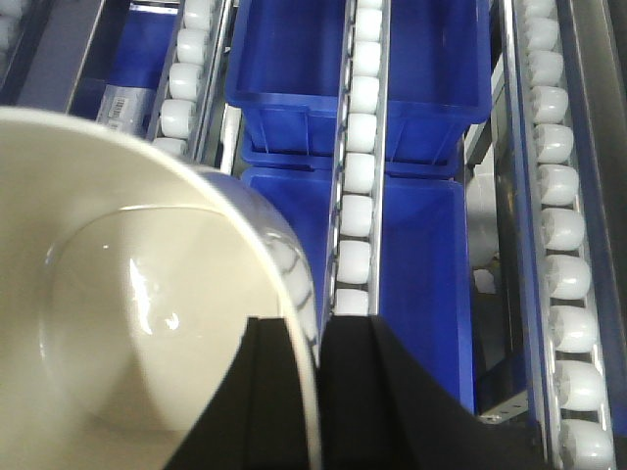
(1) how far between the white bin at (126, 323) and the point at (372, 134)
[A] 25 cm
[B] 12 cm
Solution: [A] 25 cm
(2) ok so the white bin at (126, 323) and the point at (168, 122), which one is further away from the camera in this shot
[A] the point at (168, 122)
[B] the white bin at (126, 323)
Solution: [A] the point at (168, 122)
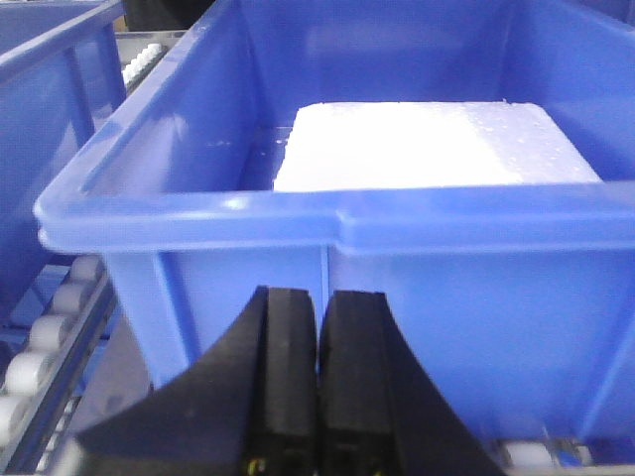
(3) how far between the point at (559, 127) and the flat white slab at (437, 148)
[A] 7 cm
[B] 2 cm
[C] 3 cm
[D] 13 cm
Solution: [D] 13 cm
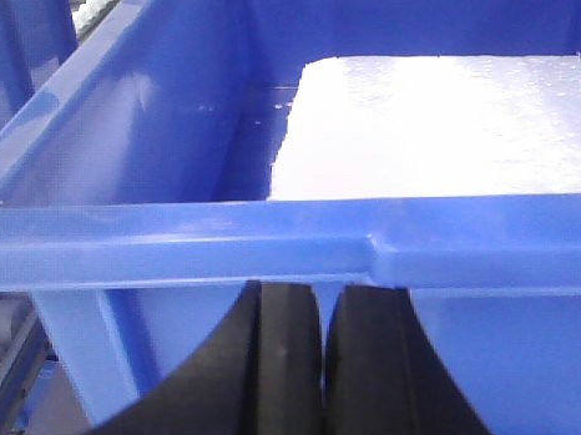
(4) how far between the point at (484, 237) and the white foam slab at (484, 125)
[A] 26 cm
[B] 57 cm
Solution: [A] 26 cm
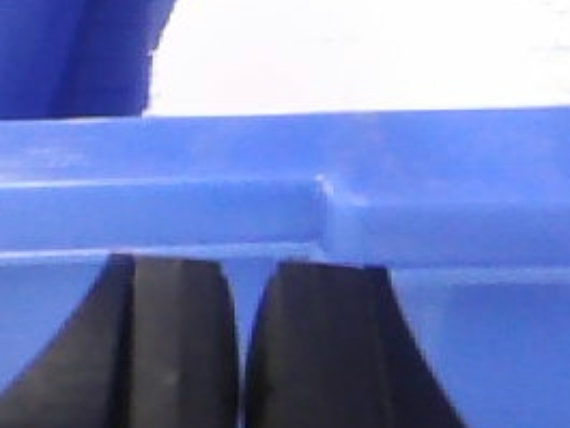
(5) how far between the point at (69, 198) and the point at (403, 56)
[A] 11 cm
[B] 22 cm
Solution: [B] 22 cm
